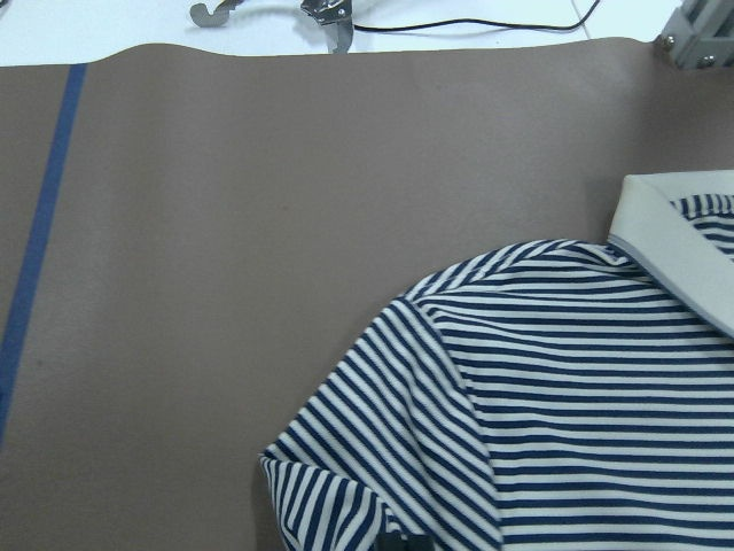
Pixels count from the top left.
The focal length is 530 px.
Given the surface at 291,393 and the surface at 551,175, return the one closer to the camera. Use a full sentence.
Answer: Between the surface at 551,175 and the surface at 291,393, the nearer to the camera turns out to be the surface at 291,393.
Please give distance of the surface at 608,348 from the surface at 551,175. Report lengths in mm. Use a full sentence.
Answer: The surface at 608,348 and the surface at 551,175 sit about 103 millimeters from each other.
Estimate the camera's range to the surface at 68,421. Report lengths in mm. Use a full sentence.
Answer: The estimated depth of the surface at 68,421 from the camera is 223 millimeters.
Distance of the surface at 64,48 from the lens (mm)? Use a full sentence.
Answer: Relative to the camera, the surface at 64,48 sits at a depth of 476 millimeters.
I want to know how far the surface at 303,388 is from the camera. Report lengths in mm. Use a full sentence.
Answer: Measured from the camera, the surface at 303,388 is 234 millimeters away.
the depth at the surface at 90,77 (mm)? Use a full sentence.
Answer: Looking through the camera, the surface at 90,77 is about 316 millimeters away.
